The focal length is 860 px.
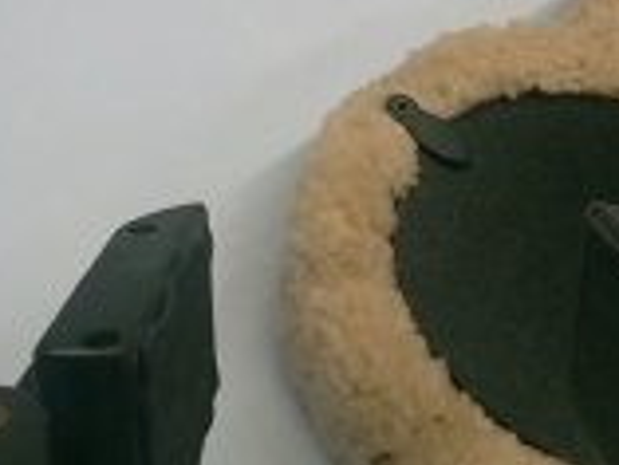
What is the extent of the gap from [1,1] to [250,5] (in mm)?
62

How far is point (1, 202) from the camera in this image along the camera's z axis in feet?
0.616

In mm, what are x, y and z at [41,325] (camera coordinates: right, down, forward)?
(-53, 19, 172)

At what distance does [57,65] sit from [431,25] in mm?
100

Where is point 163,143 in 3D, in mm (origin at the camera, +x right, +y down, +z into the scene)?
(-34, -20, 204)

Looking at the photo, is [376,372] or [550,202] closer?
[376,372]

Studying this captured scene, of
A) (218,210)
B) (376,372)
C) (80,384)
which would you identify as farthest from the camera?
(218,210)

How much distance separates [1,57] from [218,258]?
7.6 cm

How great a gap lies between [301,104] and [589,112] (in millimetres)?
70

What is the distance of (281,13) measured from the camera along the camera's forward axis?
23.6 centimetres

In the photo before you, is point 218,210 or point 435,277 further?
point 218,210

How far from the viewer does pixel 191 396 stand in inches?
3.80

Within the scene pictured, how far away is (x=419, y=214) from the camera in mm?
169

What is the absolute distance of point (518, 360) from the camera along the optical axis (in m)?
0.153

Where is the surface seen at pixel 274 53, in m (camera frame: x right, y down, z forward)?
(-0.009, -0.046, 0.227)

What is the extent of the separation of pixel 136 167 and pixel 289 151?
1.43 inches

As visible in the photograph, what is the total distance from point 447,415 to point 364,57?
11.7 centimetres

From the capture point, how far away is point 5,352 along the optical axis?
0.168 m

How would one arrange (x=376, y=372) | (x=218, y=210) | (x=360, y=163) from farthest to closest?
(x=218, y=210)
(x=360, y=163)
(x=376, y=372)

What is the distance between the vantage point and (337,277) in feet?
0.513

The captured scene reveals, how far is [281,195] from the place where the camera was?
200 mm

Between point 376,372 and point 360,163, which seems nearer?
point 376,372

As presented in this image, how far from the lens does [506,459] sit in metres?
0.141
